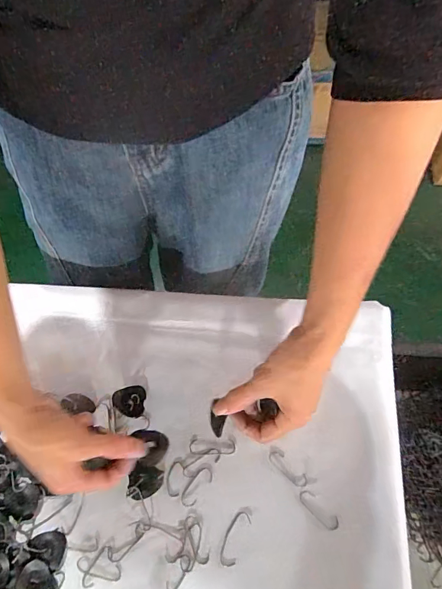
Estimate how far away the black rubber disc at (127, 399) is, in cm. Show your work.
Edge pixels: (111, 399), (146, 399)
Actual span ≈ 3.6 cm
Span in pixels = 146 − 111 = 35 px
Focal length ≈ 430 px
Distance from the camera = focal length × actual span ÷ span in pixels = 430 × 3.6 ÷ 35 = 44.2 cm
